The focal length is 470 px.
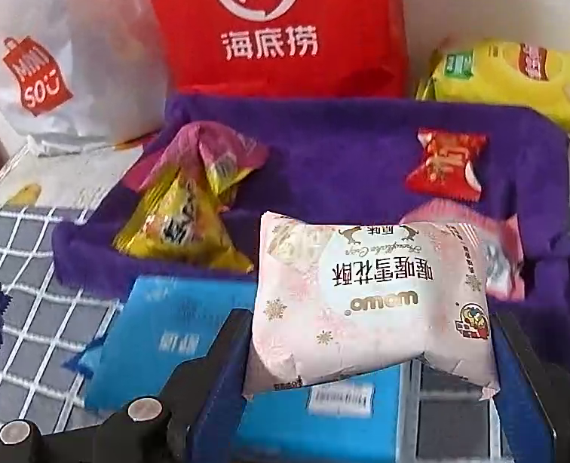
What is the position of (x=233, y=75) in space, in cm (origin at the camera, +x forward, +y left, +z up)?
(43.1, 5.3, 14.8)

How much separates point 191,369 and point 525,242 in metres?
0.219

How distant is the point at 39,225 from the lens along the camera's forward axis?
0.409 metres

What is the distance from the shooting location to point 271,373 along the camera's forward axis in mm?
103

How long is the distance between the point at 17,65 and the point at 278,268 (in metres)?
0.488

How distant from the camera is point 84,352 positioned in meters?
0.299

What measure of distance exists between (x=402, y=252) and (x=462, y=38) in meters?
0.412

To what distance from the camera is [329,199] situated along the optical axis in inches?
13.89

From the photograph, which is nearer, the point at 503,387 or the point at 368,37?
the point at 503,387

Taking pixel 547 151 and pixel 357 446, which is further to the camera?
pixel 547 151

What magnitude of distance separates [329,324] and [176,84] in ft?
1.465

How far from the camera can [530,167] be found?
11.60 inches

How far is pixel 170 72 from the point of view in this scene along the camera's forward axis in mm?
481

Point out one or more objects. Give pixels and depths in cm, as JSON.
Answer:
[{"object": "purple towel", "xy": [356, 148], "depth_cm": 38.6}, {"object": "pale pink snack packet", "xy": [371, 299], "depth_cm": 10.3}, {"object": "white Miniso bag", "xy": [39, 43], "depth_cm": 40.7}]

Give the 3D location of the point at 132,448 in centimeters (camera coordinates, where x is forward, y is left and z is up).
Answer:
(7.2, 2.8, -3.7)

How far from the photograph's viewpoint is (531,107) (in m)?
0.349

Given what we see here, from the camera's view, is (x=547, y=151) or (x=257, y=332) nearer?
(x=257, y=332)

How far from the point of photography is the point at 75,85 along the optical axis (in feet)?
1.433
